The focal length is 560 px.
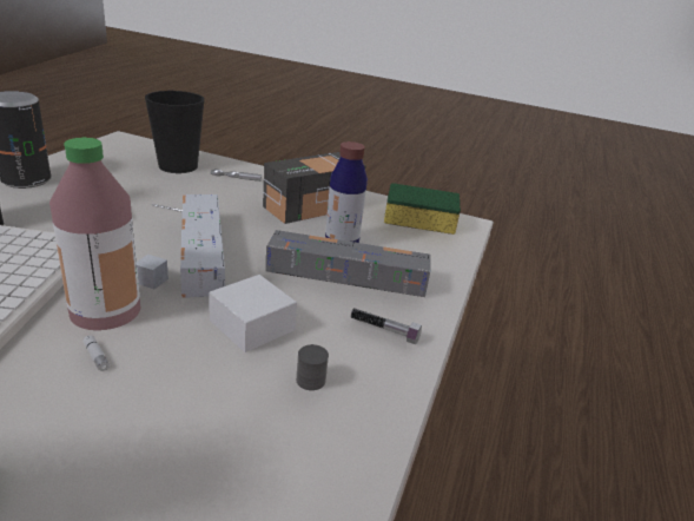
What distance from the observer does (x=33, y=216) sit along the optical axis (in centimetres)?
73.7

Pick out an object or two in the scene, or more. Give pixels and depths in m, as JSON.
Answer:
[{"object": "bolt", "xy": [389, 325], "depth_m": 0.587}, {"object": "battery", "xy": [96, 353], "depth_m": 0.507}, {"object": "block", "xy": [152, 271], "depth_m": 0.610}, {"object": "box", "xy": [298, 186], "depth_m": 0.776}]

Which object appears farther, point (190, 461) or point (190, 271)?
point (190, 271)

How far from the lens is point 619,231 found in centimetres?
255.5

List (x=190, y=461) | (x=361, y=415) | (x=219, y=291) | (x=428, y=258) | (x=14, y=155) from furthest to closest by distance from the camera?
(x=14, y=155)
(x=428, y=258)
(x=219, y=291)
(x=361, y=415)
(x=190, y=461)

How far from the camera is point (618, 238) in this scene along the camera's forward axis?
2.485 m

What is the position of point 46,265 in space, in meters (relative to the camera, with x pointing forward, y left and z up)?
(0.609, 0.325, -0.006)

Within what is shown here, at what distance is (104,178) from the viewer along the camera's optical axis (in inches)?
19.71

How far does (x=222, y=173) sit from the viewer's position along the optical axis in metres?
0.914

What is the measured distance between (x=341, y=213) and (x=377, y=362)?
231mm

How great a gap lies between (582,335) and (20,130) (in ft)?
5.379

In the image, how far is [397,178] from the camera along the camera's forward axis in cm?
284.4

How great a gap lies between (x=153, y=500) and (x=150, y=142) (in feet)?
2.520

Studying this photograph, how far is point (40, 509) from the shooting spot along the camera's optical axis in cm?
38.2

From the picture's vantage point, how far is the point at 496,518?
1179 millimetres

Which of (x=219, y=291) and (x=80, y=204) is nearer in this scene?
(x=80, y=204)

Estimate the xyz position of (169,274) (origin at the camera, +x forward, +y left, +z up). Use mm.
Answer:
(651, 206, -16)

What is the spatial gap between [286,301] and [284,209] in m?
0.248
